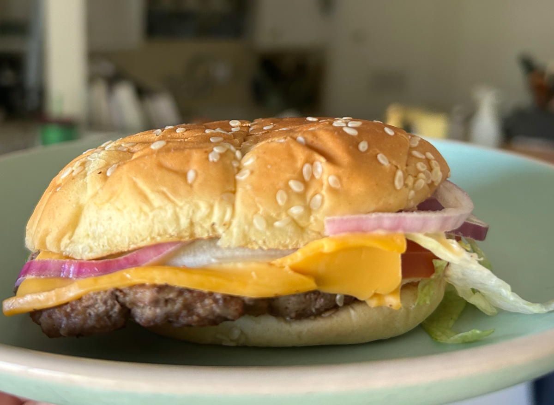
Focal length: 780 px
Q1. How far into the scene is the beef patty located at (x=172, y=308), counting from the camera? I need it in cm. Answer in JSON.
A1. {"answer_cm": 18.9}

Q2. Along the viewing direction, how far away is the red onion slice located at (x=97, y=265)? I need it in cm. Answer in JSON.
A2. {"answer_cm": 19.2}

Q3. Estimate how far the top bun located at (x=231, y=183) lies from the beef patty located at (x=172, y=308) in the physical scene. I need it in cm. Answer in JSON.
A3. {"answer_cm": 3.4}

